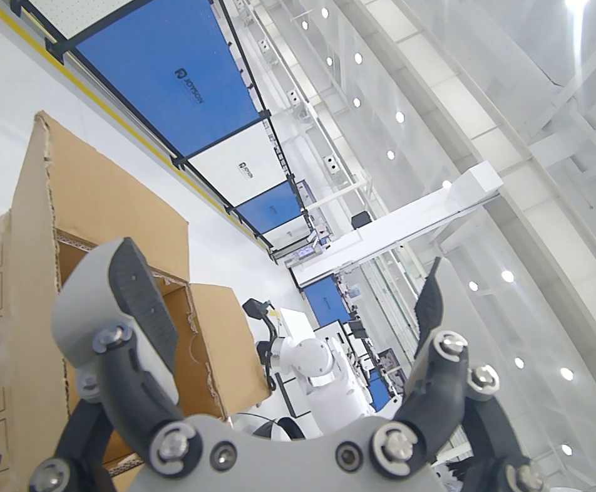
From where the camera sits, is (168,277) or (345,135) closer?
(168,277)

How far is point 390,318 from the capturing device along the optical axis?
9452mm

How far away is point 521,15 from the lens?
6000 mm

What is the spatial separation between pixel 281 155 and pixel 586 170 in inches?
286.31

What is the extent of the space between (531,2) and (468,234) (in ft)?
17.942

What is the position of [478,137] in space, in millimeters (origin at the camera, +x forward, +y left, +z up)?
(7018, -4235, 2544)

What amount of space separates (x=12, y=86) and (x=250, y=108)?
1934 mm

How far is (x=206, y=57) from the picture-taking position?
226.5cm

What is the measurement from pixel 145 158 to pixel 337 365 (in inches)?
101.06

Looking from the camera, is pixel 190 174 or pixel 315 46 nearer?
pixel 190 174

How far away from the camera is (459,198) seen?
7.326 meters

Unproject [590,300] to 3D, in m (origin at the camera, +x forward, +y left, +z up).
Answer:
(6.166, -6.232, -1.167)

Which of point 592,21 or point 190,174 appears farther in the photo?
point 592,21

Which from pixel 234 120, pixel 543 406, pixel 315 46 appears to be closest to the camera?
pixel 234 120

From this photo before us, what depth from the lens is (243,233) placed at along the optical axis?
4.949 m

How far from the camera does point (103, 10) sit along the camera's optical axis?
170.0 centimetres

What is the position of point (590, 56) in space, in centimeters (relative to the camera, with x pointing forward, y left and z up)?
(539.9, -572.5, 370.8)

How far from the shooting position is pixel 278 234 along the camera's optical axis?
616.6 centimetres

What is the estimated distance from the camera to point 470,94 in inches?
283.43

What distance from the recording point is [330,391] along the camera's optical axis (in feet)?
1.861

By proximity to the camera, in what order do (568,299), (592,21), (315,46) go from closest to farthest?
(592,21) → (568,299) → (315,46)

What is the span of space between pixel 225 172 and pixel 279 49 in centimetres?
866.1

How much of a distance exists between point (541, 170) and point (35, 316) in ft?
28.934
